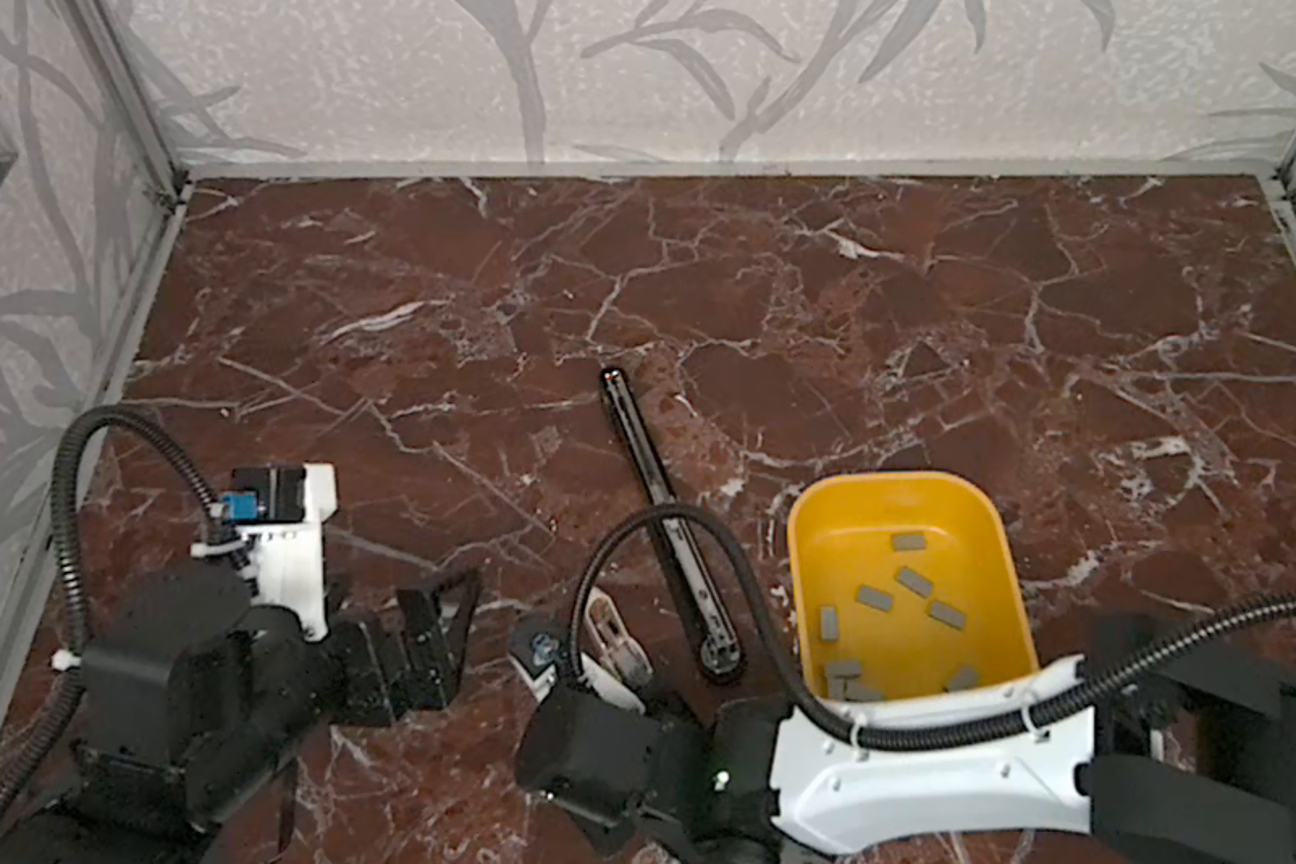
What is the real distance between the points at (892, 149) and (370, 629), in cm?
82.9
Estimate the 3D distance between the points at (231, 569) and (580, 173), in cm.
74.3
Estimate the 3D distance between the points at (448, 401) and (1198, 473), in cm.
65.3
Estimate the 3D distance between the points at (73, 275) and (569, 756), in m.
0.76
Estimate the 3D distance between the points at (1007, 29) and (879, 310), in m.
0.30
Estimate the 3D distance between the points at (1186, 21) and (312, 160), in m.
0.90
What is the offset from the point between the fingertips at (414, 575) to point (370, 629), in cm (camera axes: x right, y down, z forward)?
0.2, 0.0, -10.7
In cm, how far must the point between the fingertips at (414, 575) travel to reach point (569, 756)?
15.8
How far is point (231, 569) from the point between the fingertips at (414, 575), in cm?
18.2
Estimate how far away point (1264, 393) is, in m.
1.07
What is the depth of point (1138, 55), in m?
1.19
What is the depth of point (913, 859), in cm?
82.0
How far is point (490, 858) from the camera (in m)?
0.82
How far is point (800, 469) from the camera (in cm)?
102.0
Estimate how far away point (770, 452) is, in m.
1.03
